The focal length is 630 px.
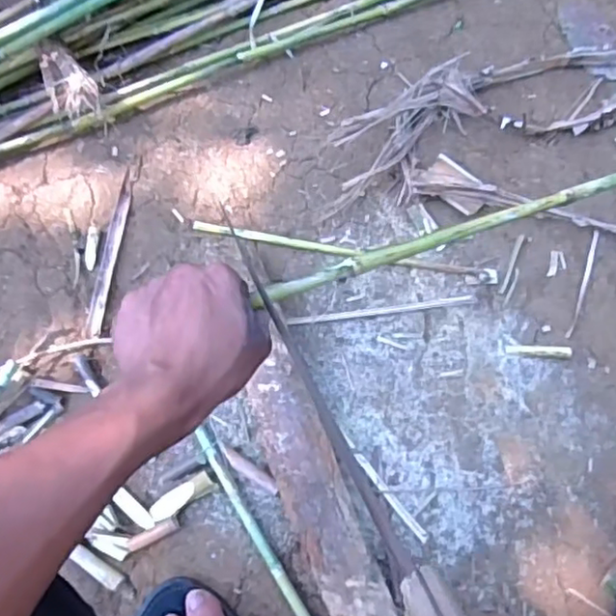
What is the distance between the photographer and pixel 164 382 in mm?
362

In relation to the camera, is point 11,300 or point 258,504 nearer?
point 258,504

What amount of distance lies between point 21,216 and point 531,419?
0.66 metres

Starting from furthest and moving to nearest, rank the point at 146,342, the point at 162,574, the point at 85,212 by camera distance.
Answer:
the point at 85,212 > the point at 162,574 > the point at 146,342

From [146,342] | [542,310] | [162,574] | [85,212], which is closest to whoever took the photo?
[146,342]

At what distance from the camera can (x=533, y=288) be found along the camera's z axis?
743 mm

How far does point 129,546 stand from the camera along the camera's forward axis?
0.66m

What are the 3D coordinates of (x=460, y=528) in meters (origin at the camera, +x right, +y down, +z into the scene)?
(0.157, 0.228, 0.654)

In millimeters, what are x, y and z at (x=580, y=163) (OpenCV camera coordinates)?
(351, -186, 798)

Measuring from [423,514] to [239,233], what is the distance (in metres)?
0.39

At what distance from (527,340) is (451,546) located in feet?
0.80

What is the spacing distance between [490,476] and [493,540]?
6.3 cm

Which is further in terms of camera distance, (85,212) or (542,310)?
(85,212)

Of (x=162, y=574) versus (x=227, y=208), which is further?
(x=227, y=208)

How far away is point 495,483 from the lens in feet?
2.20

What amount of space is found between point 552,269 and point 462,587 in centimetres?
37.1

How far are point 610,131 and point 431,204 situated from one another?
0.26 metres

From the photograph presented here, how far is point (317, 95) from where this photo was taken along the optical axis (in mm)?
854

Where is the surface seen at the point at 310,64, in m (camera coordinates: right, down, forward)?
(0.004, -0.336, 0.868)

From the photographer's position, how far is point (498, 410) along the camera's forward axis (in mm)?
697

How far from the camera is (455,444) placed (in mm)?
685

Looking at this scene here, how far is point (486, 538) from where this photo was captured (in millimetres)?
652

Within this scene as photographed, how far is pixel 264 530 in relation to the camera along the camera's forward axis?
2.181 ft
